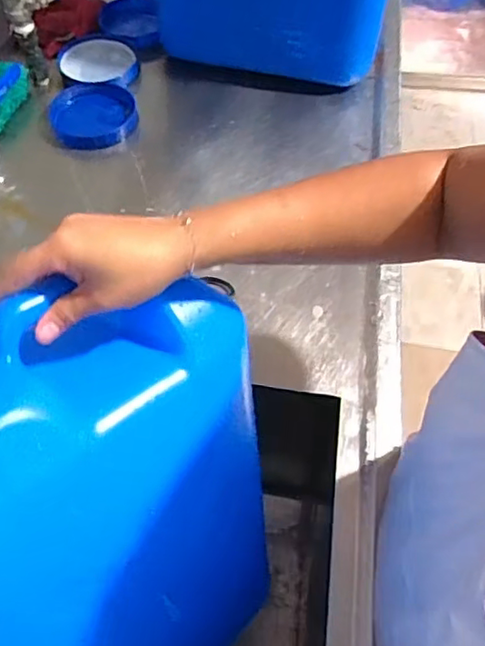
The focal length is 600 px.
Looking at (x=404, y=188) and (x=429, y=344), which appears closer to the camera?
(x=404, y=188)

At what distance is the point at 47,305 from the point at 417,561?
0.287 m

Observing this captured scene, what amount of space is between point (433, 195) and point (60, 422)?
11.82 inches

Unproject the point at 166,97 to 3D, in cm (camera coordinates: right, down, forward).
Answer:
(-11.0, -32.8, 86.5)

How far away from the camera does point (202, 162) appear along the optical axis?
809mm

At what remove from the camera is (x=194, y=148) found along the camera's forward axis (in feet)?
2.686

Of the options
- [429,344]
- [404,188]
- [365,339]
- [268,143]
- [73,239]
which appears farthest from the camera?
[429,344]

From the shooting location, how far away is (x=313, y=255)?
1.473ft

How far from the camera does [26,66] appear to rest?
2.822ft

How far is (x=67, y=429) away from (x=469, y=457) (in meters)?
0.241

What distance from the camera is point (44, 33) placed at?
96.4cm

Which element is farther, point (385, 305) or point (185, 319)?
point (385, 305)

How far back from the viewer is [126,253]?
0.399m

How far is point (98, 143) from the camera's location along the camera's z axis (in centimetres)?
80.5

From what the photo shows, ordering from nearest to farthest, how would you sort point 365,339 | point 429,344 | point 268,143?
point 365,339 < point 268,143 < point 429,344

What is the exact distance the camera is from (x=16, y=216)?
76.8cm

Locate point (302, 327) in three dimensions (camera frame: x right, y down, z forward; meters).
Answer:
(0.067, 0.005, 0.673)

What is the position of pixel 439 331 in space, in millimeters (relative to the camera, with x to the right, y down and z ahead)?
(498, 20, 1554)

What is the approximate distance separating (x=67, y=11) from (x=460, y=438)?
0.916m

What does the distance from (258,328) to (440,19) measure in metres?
2.426

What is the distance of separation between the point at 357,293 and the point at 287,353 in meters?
0.108

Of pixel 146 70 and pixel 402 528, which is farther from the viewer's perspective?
pixel 146 70

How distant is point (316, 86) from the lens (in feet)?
2.865
